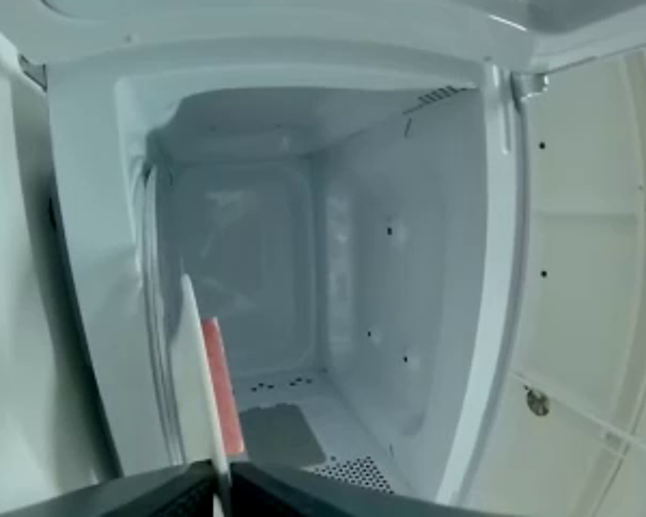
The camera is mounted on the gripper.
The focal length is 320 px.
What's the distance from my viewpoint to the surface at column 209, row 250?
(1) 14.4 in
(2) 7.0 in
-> (1) 14.4 in
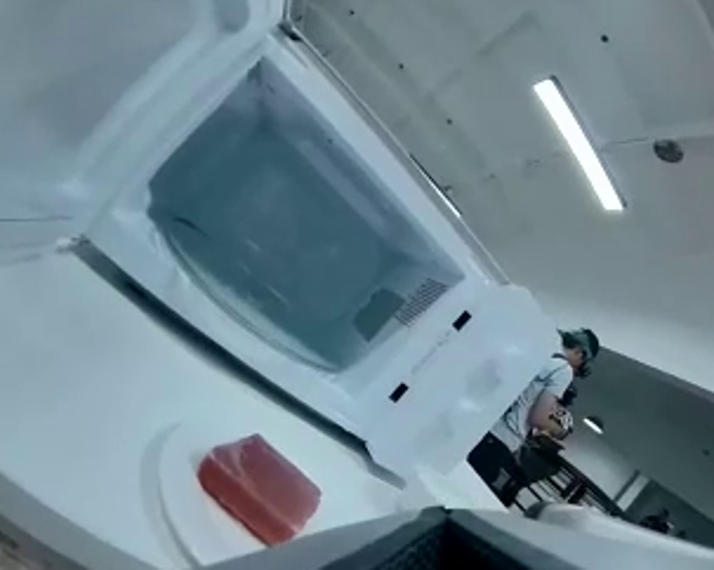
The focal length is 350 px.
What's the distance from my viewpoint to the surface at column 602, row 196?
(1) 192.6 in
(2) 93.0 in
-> (2) 93.0 in
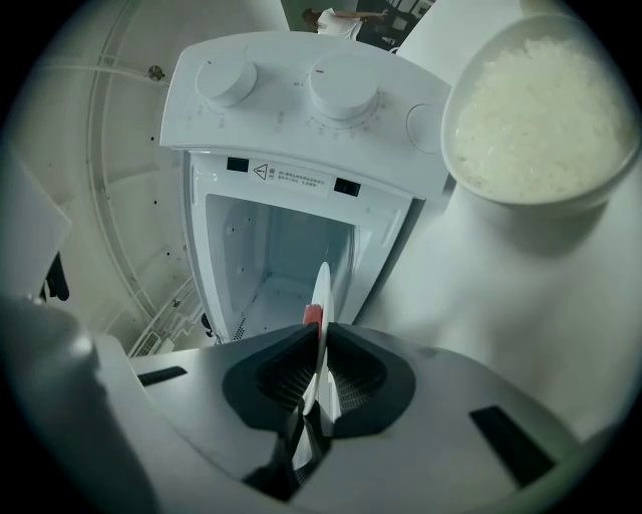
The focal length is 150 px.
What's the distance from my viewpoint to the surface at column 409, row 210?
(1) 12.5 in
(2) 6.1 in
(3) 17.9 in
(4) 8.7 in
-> (2) 6.1 in
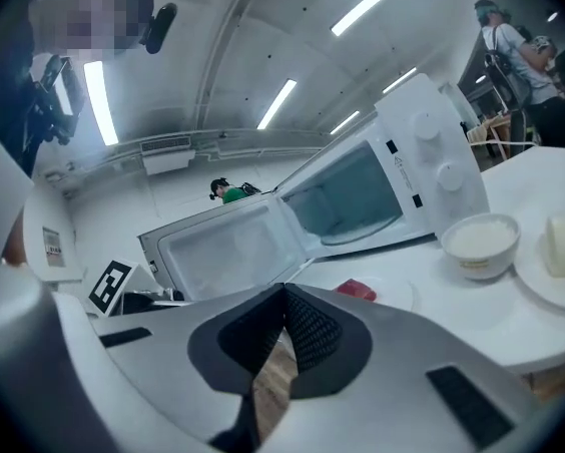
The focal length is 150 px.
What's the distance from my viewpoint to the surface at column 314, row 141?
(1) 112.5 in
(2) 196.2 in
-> (2) 196.2 in
